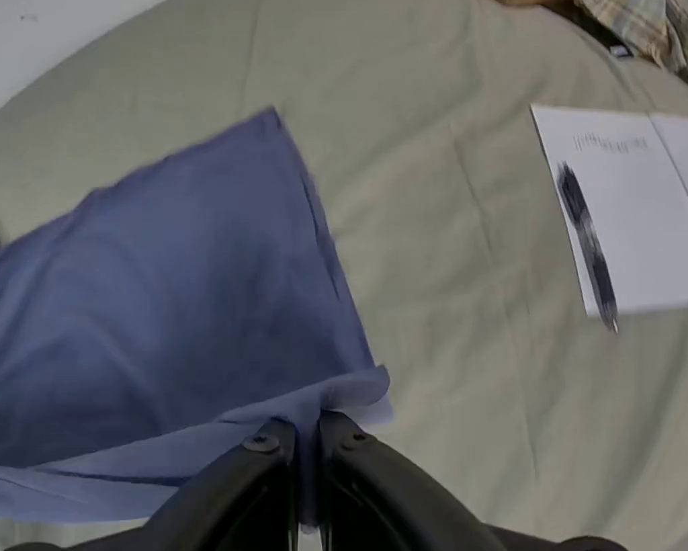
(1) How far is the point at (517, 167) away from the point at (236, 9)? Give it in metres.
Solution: 0.609 m.
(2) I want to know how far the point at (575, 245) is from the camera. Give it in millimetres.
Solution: 298 mm.
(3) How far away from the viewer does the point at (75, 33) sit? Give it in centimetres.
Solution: 68.9 cm.
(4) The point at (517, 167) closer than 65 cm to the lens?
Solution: Yes.
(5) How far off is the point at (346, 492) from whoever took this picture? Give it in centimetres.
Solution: 7.9 cm.
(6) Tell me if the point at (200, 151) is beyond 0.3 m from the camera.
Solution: Yes.
